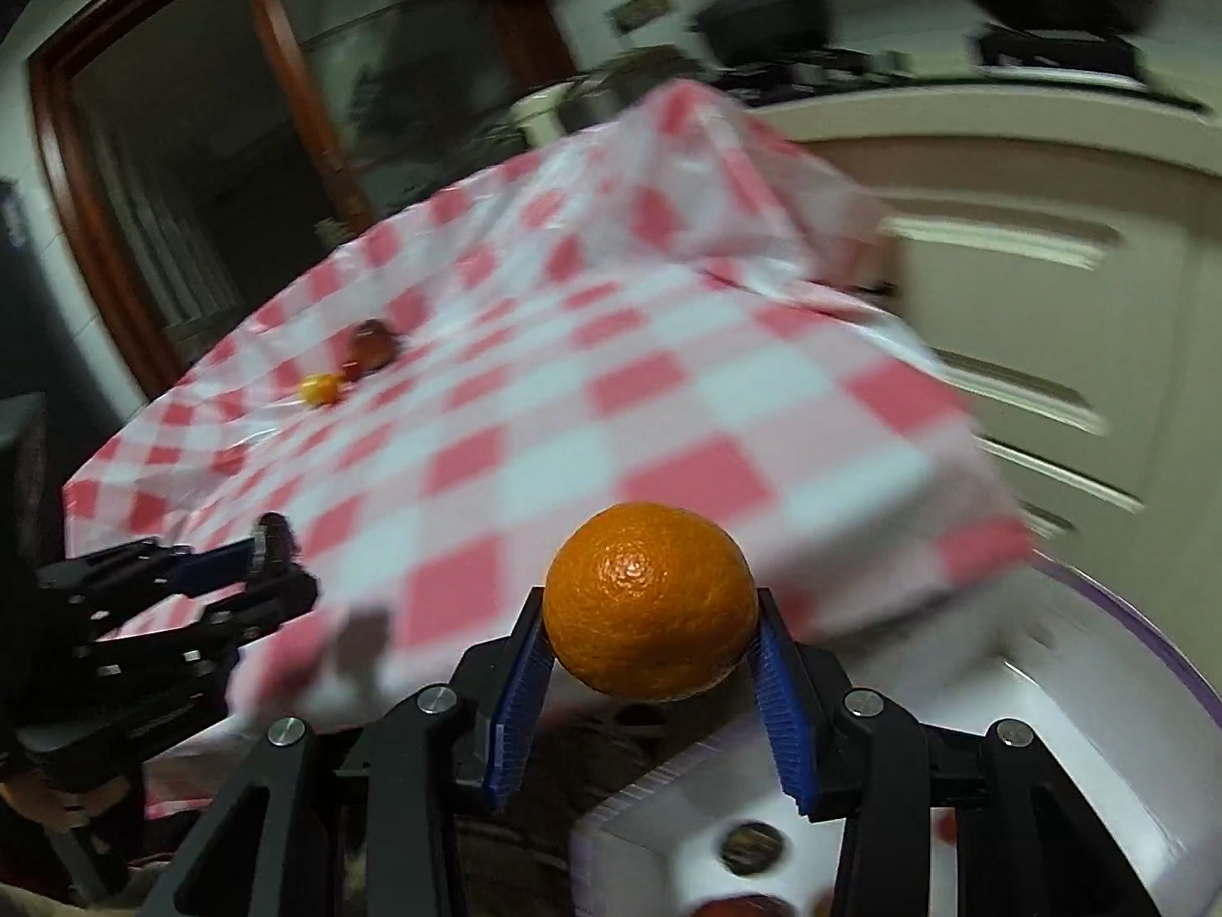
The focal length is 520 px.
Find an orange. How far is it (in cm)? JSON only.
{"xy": [648, 598], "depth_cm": 9.9}
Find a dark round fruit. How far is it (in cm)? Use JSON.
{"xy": [752, 845], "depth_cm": 26.1}
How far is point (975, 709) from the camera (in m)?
0.288
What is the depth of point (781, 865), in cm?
25.9
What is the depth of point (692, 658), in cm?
10.0
